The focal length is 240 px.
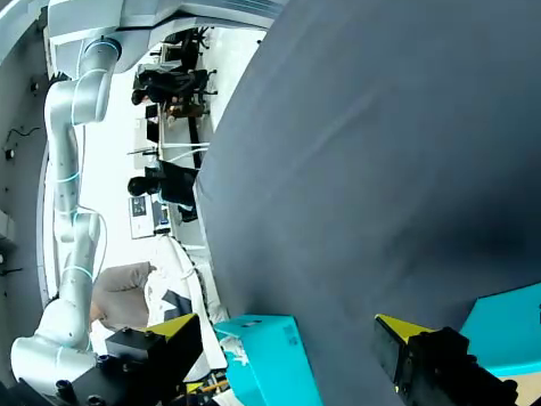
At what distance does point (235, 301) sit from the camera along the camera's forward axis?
86.5 centimetres

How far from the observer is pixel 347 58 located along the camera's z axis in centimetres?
31.6

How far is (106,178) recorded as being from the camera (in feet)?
9.67

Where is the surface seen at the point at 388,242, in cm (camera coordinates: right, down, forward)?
(15.9, 5.1, 29.3)

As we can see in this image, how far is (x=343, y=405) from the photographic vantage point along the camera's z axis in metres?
0.37

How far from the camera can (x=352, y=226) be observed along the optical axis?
35.0cm

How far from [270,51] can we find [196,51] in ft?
14.12

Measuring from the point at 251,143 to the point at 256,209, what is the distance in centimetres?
17.1

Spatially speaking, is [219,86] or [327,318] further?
[219,86]

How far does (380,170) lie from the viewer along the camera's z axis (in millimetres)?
298

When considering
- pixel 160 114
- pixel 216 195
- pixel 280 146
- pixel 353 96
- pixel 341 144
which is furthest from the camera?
pixel 160 114

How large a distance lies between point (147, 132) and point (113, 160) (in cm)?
68.8

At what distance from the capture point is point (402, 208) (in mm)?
273

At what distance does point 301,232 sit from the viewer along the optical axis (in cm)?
46.3

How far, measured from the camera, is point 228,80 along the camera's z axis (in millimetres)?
2697

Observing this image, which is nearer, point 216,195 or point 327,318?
point 327,318

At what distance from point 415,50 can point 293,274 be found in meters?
0.47

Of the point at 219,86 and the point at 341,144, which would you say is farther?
the point at 219,86

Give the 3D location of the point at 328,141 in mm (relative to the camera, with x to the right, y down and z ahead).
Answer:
(93, -101, 378)

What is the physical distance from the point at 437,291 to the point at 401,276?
58 mm

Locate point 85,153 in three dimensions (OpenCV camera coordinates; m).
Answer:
(-2.885, -0.856, 2.893)

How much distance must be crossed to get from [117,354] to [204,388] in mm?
2944

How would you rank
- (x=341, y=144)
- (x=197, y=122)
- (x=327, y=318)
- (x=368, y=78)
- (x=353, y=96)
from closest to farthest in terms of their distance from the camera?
(x=368, y=78) → (x=353, y=96) → (x=341, y=144) → (x=327, y=318) → (x=197, y=122)
